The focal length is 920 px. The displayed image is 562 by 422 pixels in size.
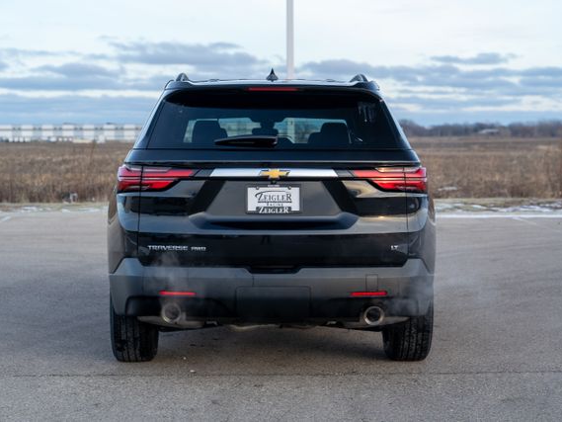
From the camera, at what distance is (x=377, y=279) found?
5.39 m

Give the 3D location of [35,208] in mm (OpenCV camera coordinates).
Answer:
(-4688, -57, 17512)

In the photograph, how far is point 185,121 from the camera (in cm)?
576

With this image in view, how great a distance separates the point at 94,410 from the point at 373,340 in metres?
2.60

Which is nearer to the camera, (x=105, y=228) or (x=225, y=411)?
(x=225, y=411)

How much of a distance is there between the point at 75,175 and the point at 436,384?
20.3 m

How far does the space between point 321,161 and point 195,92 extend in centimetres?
102

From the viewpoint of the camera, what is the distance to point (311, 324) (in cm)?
568

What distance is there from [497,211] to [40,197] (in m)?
9.47

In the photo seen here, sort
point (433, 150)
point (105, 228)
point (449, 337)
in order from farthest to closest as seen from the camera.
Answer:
point (433, 150) > point (105, 228) > point (449, 337)

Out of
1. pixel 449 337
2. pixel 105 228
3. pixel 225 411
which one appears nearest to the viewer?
pixel 225 411

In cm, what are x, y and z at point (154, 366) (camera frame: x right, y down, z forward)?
(-85, 105, 621)

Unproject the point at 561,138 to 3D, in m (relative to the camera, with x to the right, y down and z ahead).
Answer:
(6.01, -1.54, 19.84)

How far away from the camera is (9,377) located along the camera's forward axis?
5.87 m

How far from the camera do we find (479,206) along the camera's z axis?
698 inches

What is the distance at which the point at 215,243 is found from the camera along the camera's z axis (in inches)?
210

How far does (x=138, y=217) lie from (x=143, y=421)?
1210 mm

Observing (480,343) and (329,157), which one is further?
(480,343)

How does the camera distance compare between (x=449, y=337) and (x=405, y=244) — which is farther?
(x=449, y=337)

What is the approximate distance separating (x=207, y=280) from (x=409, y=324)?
148cm

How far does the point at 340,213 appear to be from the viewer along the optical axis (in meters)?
5.39

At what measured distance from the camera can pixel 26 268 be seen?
1063 cm

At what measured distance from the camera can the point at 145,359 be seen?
6253 mm
